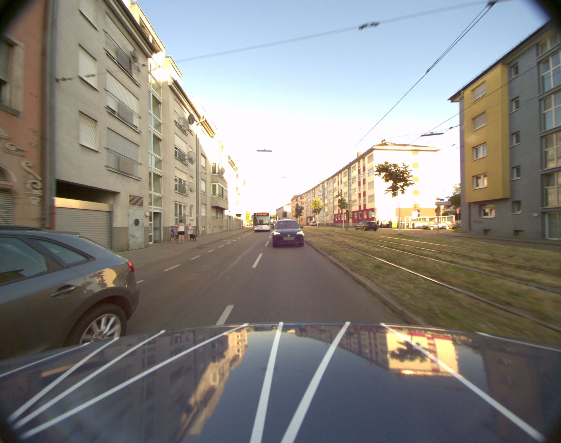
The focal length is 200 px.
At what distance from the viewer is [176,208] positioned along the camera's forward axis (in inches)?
642

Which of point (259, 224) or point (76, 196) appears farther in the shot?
point (259, 224)

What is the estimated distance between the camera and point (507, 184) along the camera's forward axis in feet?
53.7

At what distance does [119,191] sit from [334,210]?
57109 millimetres

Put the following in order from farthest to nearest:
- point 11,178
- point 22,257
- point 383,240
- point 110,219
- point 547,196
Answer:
point 547,196 → point 383,240 → point 110,219 → point 11,178 → point 22,257

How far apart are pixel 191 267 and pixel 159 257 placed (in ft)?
10.5

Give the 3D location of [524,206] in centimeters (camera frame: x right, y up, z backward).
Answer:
(1900, 136, -1539)

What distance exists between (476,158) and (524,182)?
4.73m

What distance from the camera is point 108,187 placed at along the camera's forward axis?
9281 mm

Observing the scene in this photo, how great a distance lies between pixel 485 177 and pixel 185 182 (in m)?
29.8

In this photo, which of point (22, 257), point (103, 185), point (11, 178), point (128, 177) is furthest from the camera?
point (128, 177)

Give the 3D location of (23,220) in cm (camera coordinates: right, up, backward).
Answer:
(-806, 9, -616)

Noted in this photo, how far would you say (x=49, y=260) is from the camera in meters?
1.87

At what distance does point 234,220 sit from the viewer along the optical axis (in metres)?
37.3

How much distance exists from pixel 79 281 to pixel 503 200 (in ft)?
85.0

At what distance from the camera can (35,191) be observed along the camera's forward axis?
6374mm

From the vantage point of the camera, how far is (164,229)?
47.5 ft

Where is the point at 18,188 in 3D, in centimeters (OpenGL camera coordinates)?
(-806, 108, -605)

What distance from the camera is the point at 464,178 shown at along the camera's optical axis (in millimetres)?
20605

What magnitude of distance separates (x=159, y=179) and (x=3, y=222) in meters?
9.06

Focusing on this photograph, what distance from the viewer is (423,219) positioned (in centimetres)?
3989

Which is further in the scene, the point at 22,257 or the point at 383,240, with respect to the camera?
the point at 383,240

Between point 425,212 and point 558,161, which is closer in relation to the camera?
point 558,161
